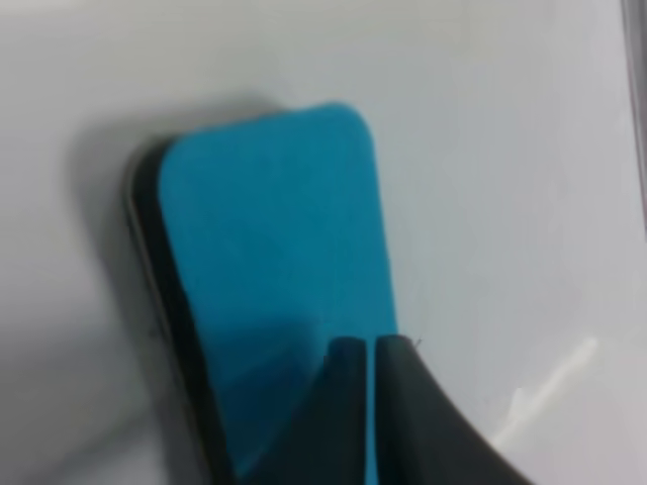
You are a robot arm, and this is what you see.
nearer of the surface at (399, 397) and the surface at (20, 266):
The surface at (399, 397)
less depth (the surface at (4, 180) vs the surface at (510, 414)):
The surface at (4, 180)
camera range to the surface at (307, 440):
8.5 centimetres
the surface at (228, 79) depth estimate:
16.0 centimetres
